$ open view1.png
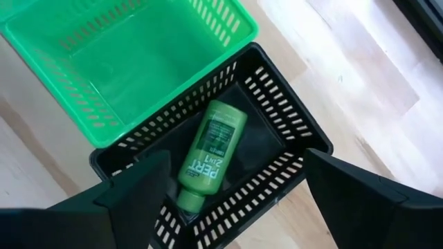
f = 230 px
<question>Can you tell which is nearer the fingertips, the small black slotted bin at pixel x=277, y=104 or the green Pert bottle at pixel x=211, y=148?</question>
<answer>The green Pert bottle.</answer>
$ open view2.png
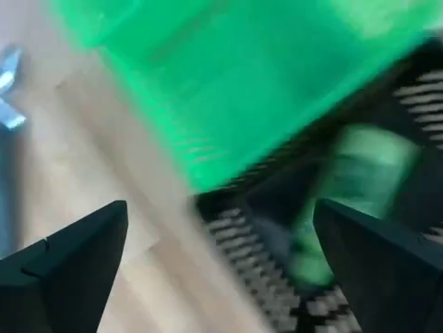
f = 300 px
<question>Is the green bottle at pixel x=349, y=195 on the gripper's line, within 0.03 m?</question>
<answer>No.</answer>
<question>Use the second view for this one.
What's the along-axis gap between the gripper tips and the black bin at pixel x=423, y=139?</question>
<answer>0.085 m.</answer>
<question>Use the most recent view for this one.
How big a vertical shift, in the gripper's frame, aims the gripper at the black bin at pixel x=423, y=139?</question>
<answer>Up: 0.006 m.</answer>
